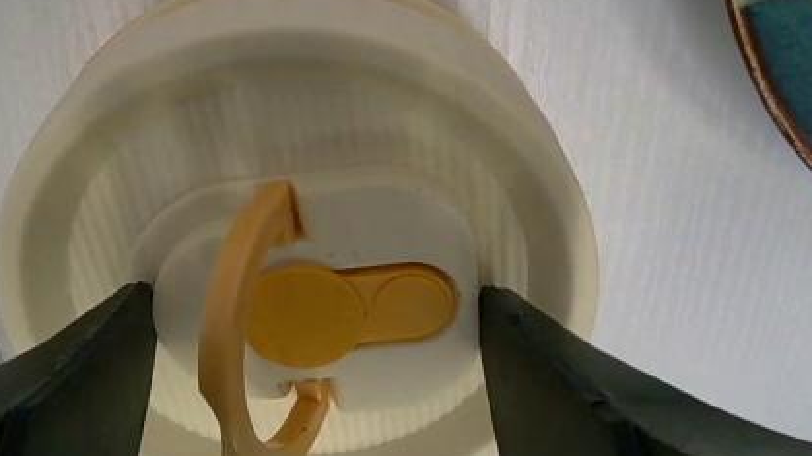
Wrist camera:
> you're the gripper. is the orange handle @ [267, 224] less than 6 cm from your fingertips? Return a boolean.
true
